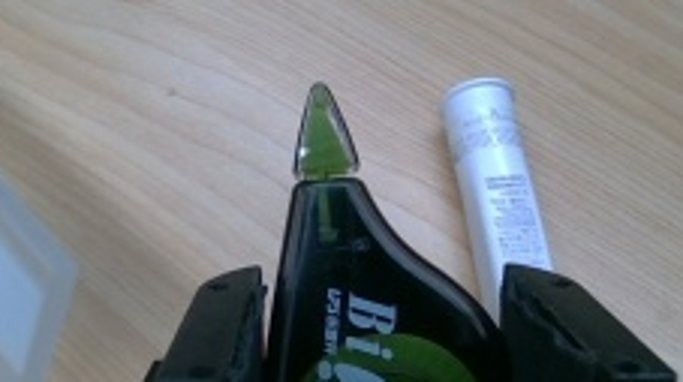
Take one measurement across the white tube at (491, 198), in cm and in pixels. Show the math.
Physical size ≈ 2.2 cm
Edge pixels: (464, 204), (534, 189)
Size in the image = √((534 - 464)² + (204 - 189)²) = 72 px
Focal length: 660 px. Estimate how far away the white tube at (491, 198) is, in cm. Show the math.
Distance from the camera = focal length · physical size / size in the image = 660 · 2.2 / 72 = 20.2 cm
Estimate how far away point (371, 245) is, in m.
0.093
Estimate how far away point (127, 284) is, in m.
0.213
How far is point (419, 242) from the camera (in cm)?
22.3
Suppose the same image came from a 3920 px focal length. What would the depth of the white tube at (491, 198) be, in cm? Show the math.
Distance from the camera = focal length · physical size / size in the image = 3920 · 2.2 / 72 = 119.8 cm
